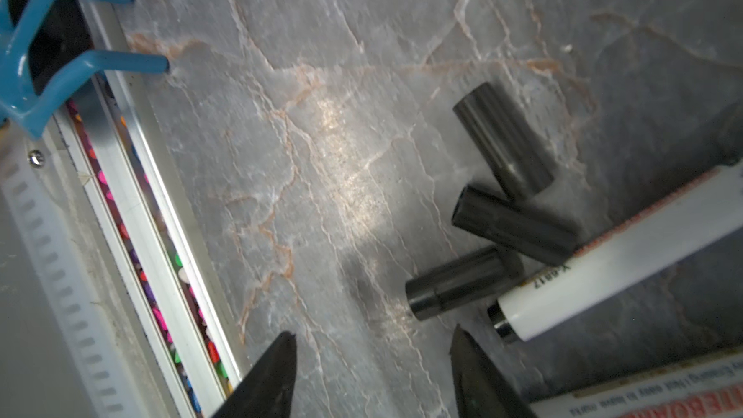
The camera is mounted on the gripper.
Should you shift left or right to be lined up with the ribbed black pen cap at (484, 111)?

Right.

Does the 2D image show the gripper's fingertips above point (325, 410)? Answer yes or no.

Yes.

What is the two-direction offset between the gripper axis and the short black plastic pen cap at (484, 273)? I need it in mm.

36mm right / 24mm up.

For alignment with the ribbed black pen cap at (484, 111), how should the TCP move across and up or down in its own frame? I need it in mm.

32mm right / 70mm up.

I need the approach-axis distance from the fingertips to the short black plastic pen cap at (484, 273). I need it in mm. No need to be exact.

About 8mm.

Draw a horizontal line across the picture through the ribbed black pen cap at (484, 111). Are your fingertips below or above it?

Below.

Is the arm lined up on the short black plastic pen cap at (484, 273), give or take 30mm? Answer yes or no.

No.

